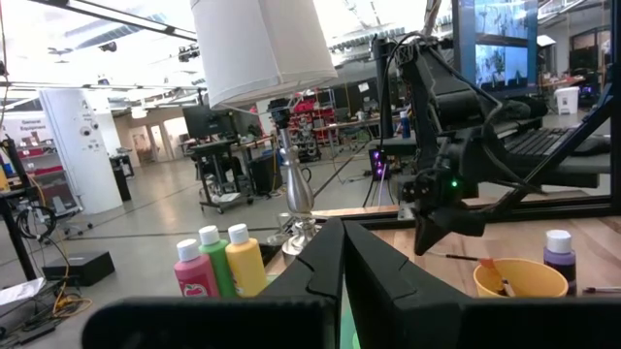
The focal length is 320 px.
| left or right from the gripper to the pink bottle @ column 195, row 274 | left |
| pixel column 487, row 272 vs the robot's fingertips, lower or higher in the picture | lower |
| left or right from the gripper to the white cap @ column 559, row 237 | right |
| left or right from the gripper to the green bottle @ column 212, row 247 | left |
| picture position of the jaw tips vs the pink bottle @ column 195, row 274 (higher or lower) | higher |
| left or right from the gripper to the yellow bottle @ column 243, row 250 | left |
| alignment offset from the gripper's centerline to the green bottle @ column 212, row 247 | 15.6 cm left / 19.2 cm down |
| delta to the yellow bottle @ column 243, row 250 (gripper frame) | 11.3 cm left / 19.9 cm down / 29.4 cm forward |
